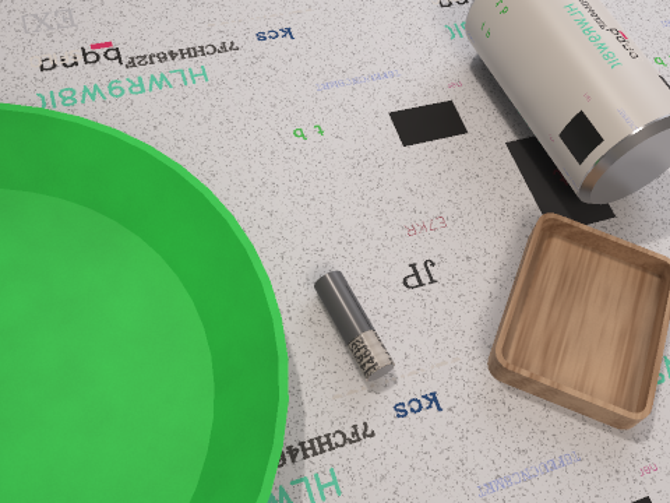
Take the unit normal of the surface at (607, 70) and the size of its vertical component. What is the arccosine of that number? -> 16 degrees
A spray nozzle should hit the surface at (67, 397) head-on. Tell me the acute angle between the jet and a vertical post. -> 0 degrees
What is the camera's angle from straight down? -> 30 degrees
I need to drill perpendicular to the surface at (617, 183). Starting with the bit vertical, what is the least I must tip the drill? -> 90 degrees
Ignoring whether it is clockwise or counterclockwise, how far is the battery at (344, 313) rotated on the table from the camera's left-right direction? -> 63 degrees
